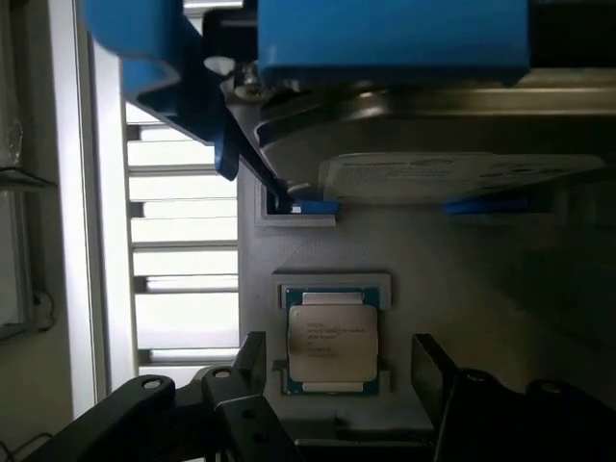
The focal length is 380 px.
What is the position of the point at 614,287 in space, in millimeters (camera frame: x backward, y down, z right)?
(-129, 18, 106)

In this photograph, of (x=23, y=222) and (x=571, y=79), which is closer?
(x=571, y=79)

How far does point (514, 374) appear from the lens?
0.191 meters

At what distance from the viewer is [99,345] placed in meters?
0.203

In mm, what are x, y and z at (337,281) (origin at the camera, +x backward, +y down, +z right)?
(-183, 22, 15)

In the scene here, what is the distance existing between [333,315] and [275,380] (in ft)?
0.148

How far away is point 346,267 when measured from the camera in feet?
0.620

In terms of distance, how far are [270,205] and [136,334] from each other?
11.2 cm

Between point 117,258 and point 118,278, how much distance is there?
1.1cm

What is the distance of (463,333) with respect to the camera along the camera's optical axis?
0.191m

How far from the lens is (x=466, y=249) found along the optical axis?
0.188 metres

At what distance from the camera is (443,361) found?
0.123 metres

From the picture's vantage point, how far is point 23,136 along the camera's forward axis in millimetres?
978

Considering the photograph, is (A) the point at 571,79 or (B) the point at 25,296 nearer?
(A) the point at 571,79

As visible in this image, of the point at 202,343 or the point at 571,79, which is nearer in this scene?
the point at 571,79

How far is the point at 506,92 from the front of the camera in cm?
4.4

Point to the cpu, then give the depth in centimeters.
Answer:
(332,337), 17.9 centimeters

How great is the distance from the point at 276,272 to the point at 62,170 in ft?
0.408
